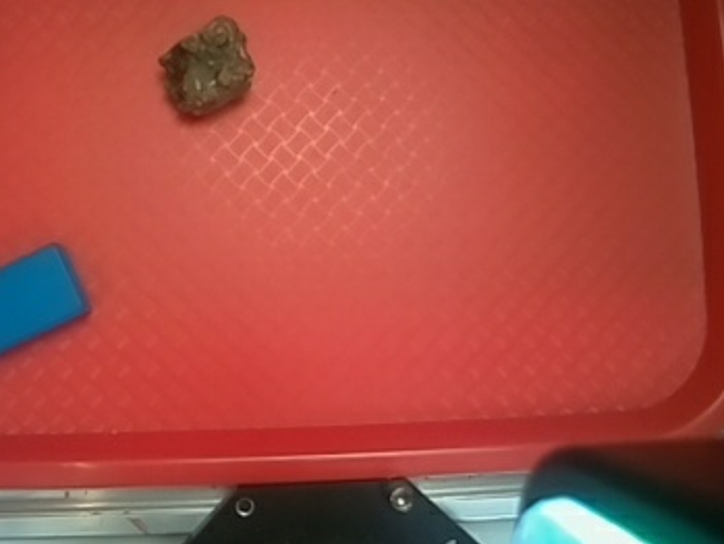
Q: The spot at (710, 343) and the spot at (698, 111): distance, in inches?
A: 3.7
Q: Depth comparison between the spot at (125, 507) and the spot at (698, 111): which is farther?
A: spot at (698, 111)
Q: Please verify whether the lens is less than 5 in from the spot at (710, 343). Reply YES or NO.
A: NO
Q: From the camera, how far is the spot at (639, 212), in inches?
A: 11.3
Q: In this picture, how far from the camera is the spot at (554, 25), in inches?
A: 11.3
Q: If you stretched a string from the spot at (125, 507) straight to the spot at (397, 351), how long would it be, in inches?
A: 4.7
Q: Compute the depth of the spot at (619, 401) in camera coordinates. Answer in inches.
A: 11.1
